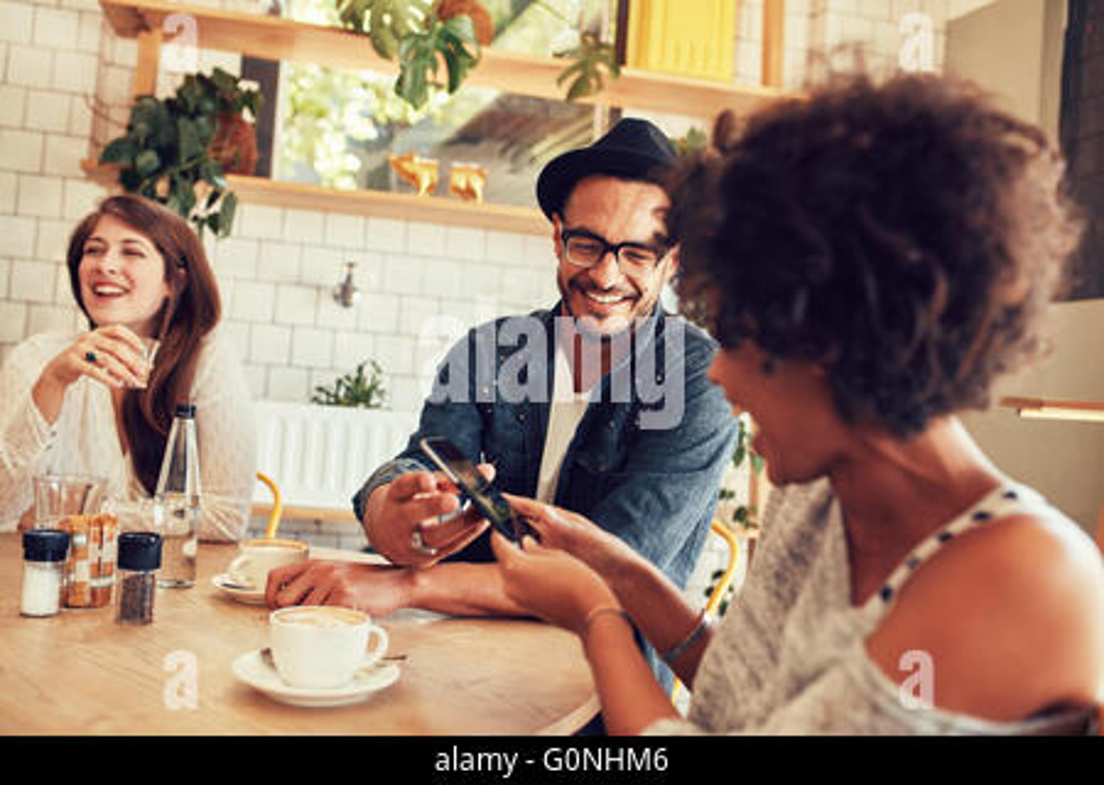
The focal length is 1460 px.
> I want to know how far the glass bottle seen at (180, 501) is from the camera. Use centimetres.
Approx. 185.8 cm.
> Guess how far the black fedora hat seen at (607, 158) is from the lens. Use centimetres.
Approx. 208.2 cm.
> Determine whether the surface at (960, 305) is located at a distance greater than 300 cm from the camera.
Nope.
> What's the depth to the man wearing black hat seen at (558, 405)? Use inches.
Approx. 86.0 in.
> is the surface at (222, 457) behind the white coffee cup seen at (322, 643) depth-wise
Yep.
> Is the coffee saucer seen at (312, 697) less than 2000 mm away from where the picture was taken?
Yep.
